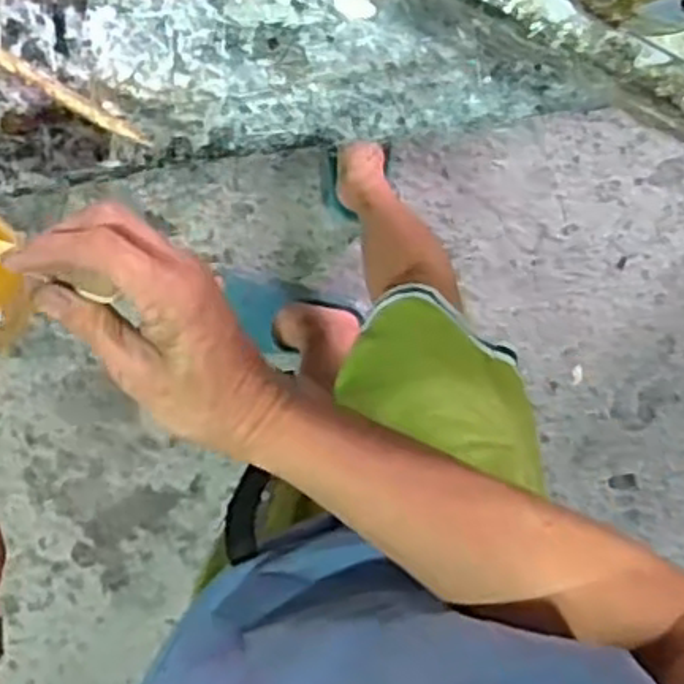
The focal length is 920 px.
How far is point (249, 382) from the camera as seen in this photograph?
0.44 meters

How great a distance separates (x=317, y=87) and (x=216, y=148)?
7.6 centimetres

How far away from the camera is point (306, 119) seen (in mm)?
562

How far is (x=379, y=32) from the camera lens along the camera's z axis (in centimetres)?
53.7

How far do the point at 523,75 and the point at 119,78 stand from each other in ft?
0.83

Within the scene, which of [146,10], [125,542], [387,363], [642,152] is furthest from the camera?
[125,542]

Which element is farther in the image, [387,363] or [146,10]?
[387,363]

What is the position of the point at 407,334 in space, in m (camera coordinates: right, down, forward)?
(0.057, -0.011, 0.798)

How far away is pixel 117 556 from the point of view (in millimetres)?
1480

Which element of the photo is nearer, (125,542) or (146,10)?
(146,10)

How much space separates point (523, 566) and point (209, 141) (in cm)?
30.9

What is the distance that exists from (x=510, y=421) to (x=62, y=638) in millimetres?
1031

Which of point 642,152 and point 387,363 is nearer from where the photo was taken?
point 387,363

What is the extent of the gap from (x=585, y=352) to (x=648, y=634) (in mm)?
1019

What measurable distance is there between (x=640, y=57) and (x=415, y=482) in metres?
0.23

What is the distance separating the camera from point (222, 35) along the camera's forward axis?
538 millimetres

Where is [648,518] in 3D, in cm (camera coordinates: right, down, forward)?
(45.9, 24.9, 144.1)

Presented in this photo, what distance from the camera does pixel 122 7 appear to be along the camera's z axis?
536mm

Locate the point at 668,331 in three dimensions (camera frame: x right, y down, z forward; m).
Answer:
(0.490, -0.023, 1.386)

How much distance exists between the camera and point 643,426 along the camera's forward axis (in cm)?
139.3

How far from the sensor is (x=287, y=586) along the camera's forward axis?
0.55m

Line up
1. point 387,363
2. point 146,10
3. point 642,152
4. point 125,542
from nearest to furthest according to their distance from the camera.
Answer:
point 146,10
point 387,363
point 642,152
point 125,542

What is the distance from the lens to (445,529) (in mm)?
436
